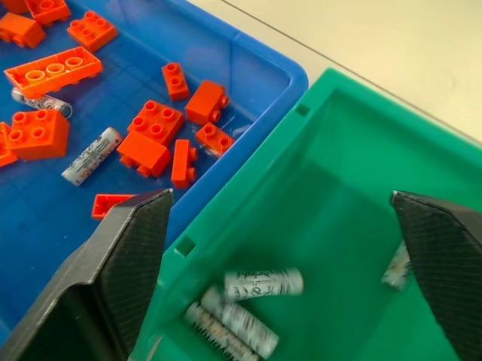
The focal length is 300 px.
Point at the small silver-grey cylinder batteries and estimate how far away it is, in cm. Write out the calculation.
Pixel: (263, 283)
Endpoints: (223, 287), (304, 282)
Apparent span = √((304 - 223)² + (287 - 282)²) = 81 px
Actual span ≈ 5.1 cm
Depth = focal length · actual span / apparent span = 300 · 5.1 / 81 = 18.9 cm
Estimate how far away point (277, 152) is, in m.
0.15
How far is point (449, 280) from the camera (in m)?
0.07
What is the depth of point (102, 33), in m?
0.27
